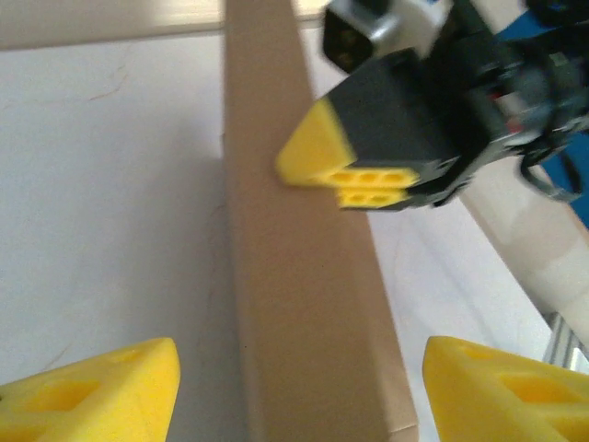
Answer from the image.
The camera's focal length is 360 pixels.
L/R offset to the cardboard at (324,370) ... right 1.0 cm
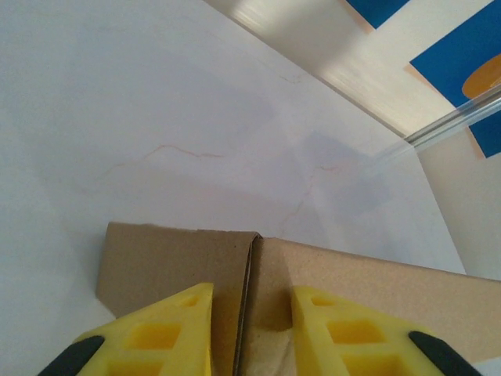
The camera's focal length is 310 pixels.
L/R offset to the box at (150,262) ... left 5.0 cm
